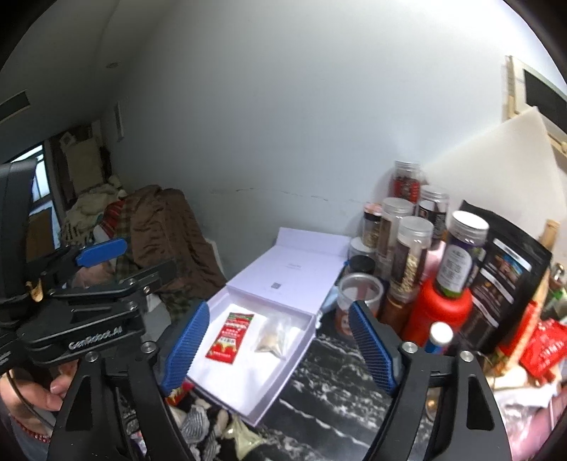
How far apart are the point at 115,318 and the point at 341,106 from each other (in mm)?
542

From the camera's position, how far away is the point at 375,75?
337 millimetres

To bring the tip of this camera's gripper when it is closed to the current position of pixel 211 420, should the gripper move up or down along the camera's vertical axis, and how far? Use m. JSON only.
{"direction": "down", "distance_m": 0.232}

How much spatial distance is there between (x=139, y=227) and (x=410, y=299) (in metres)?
0.896

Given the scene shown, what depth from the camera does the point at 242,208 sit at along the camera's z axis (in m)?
0.788

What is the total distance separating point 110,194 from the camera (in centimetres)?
164.0

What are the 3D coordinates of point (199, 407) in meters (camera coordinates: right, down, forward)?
(-0.114, 0.235, 0.230)

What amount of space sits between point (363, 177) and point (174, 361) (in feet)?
1.686

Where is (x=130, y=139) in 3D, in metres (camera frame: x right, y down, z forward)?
(-1.187, -0.813, 1.290)

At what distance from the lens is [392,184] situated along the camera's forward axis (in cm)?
43.9

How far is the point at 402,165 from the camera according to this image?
369mm

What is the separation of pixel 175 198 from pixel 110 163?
221.2 centimetres

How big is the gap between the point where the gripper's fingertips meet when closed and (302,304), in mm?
300

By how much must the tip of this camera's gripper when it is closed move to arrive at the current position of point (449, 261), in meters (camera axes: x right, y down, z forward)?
(0.230, -0.011, 0.102)

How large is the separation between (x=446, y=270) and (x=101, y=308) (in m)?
0.362

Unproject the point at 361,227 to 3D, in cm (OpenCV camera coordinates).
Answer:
(21.0, -3.8, 53.7)

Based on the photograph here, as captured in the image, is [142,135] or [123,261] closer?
[123,261]

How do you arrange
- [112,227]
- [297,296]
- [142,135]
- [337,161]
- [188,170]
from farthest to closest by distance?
1. [142,135]
2. [188,170]
3. [112,227]
4. [337,161]
5. [297,296]

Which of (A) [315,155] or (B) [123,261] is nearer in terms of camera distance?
(A) [315,155]

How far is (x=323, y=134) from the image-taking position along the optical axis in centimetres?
48.6

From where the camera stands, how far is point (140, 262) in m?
0.723

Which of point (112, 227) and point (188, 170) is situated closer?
point (112, 227)

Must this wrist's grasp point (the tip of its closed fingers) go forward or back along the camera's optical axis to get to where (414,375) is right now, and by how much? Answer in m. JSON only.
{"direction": "back", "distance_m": 0.073}

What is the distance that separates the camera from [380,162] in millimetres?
434

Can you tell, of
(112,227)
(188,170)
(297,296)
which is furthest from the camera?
(188,170)

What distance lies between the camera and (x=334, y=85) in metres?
0.405

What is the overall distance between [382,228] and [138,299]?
38.5 cm
